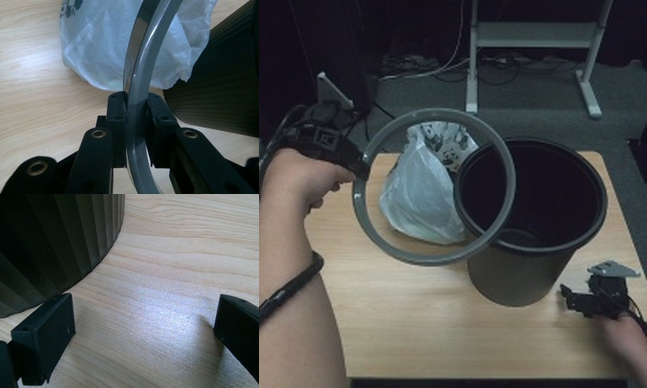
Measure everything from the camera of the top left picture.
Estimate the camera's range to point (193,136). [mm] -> Point (193,136) is at a depth of 73 millimetres.
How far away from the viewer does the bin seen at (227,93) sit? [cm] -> Relative to the camera, the bin seen at (227,93) sits at a depth of 24.0 centimetres.
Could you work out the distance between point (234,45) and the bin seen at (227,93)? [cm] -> Measured point to point, point (234,45) and the bin seen at (227,93) are 6.1 centimetres apart.
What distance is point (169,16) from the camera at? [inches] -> The camera sees point (169,16) at a depth of 3.1 inches.
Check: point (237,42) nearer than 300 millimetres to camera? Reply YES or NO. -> YES
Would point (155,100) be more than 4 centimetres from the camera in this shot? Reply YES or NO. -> YES
